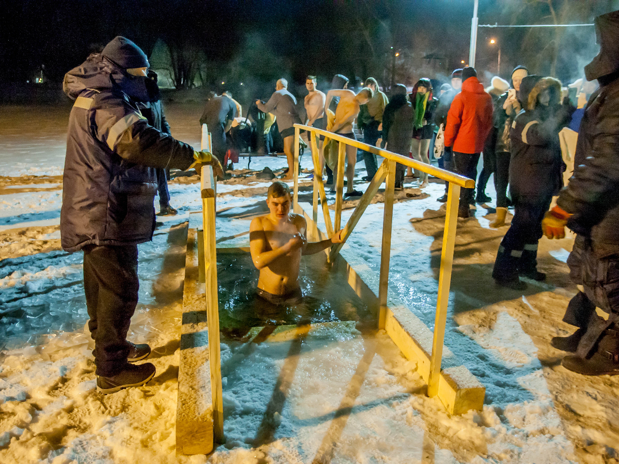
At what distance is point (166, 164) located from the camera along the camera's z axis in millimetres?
2367

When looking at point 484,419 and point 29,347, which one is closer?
point 484,419

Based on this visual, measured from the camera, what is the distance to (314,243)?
3.86m

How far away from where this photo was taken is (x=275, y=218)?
3.60m

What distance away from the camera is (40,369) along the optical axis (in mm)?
2795

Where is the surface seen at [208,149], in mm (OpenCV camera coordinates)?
(-619, -509, 2803)

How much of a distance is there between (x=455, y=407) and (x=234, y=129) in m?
9.13

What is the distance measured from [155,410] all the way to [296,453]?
824 mm

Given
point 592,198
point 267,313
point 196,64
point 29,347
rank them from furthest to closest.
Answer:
point 196,64 → point 267,313 → point 29,347 → point 592,198

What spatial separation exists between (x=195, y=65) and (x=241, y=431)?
5474 cm

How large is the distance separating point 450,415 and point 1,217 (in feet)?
20.8

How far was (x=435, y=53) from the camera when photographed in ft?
120

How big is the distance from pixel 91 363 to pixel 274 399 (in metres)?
1.26

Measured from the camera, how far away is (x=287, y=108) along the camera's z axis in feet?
29.0

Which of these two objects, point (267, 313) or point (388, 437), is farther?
point (267, 313)

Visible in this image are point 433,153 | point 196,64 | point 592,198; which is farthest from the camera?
point 196,64

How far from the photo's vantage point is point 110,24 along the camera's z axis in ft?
164

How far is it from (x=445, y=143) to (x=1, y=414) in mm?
5542

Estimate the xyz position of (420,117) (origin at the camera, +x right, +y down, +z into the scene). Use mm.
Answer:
(1970, -2031, 8148)

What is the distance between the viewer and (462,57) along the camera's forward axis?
1484 inches

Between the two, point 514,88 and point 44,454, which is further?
point 514,88

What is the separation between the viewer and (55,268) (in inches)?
176

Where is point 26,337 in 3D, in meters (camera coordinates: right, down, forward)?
(-2.01, 0.75, 3.22)
